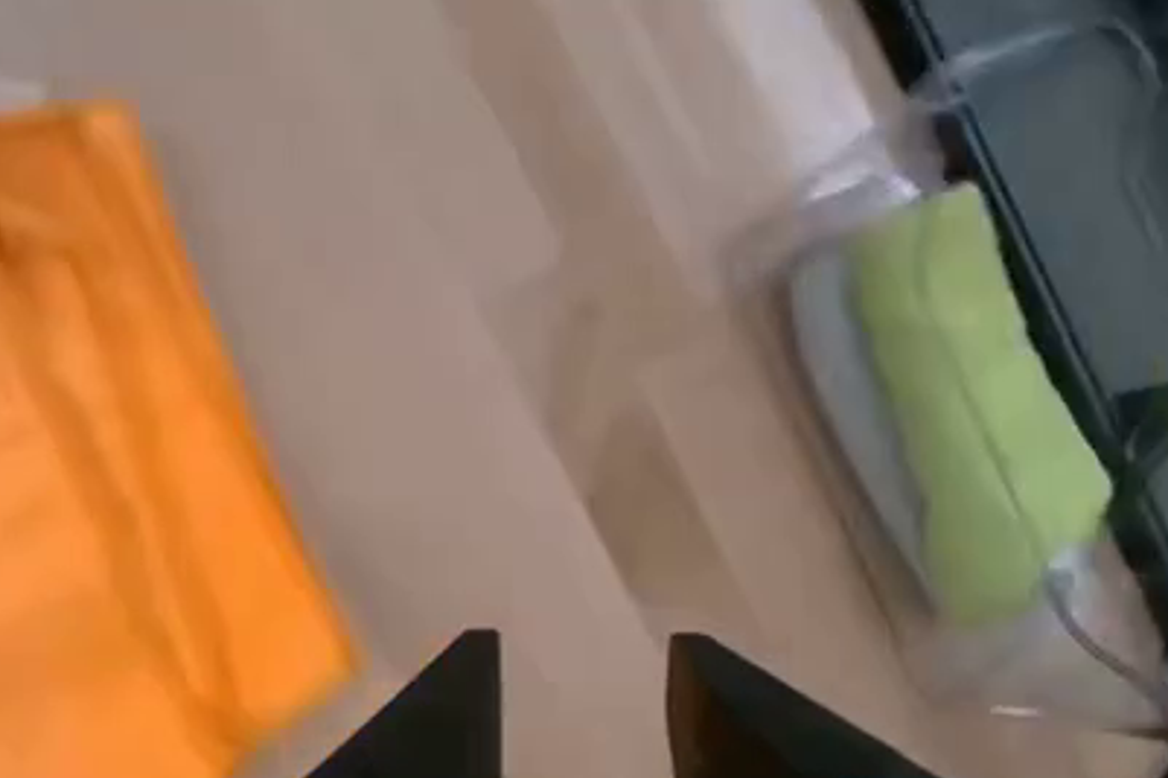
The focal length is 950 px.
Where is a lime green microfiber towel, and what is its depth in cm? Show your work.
Pixel: (930, 289)
Endpoints: (926, 200), (1036, 590)
Apparent size = √((1036 − 926)² + (590 − 200)²) = 405 px
True size ≈ 15.9 cm
Distance from the camera = focal length × true size / apparent size = 950 × 15.9 / 405 = 37.3 cm
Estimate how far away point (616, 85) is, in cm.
37.9
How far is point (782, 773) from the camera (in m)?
0.074
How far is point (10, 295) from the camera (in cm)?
25.0
